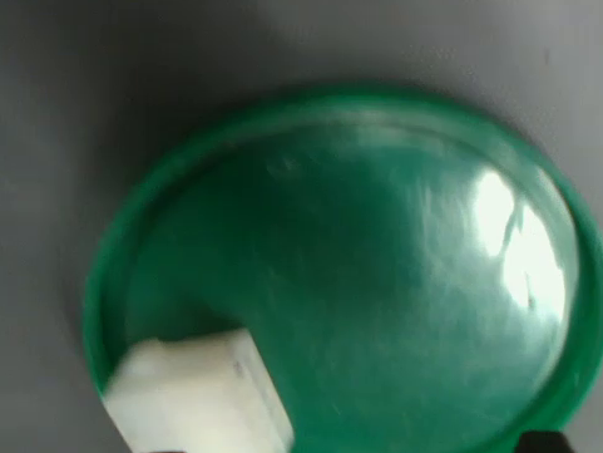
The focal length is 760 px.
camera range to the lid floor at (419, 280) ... 13cm
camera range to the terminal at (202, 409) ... 13cm
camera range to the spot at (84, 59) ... 11cm
